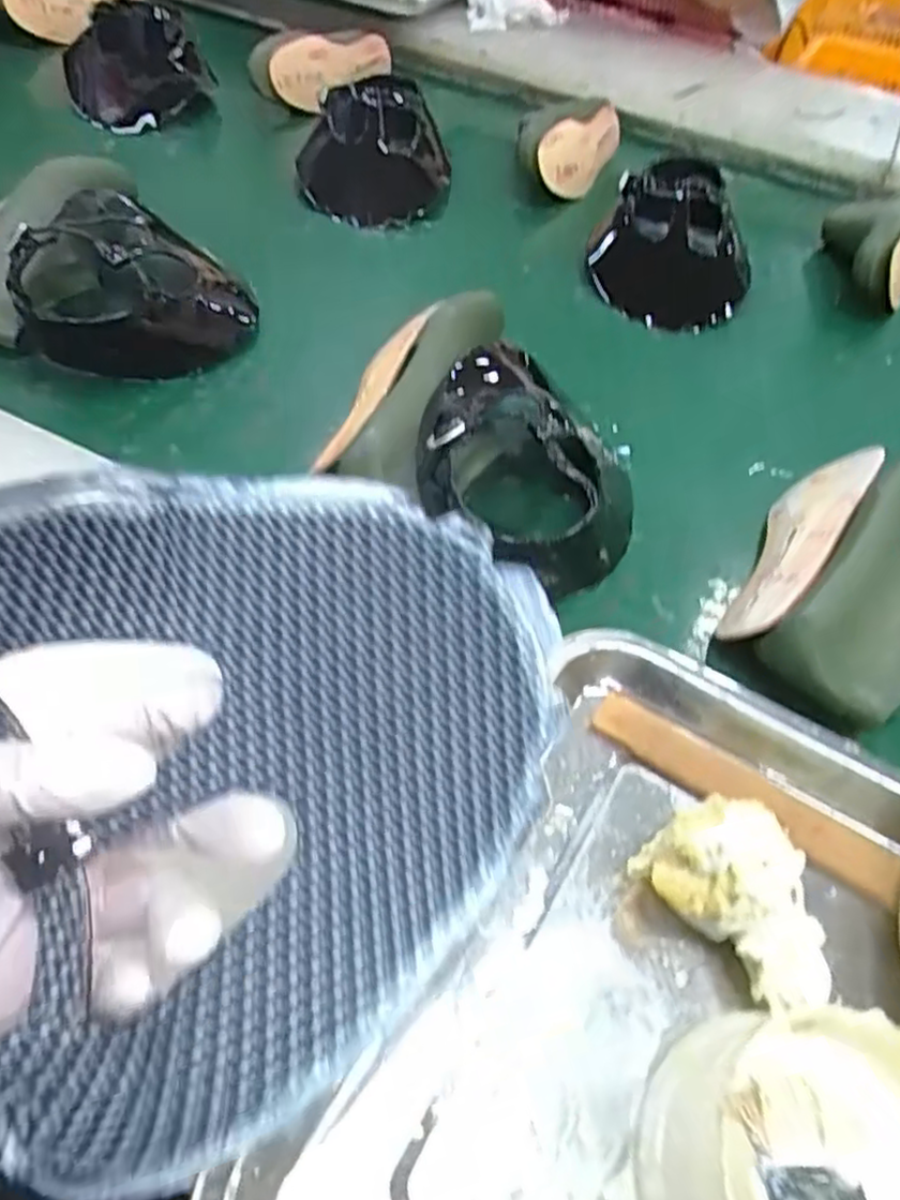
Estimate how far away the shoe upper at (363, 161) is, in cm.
75.0
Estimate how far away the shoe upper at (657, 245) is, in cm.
69.4
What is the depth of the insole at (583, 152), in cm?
79.6
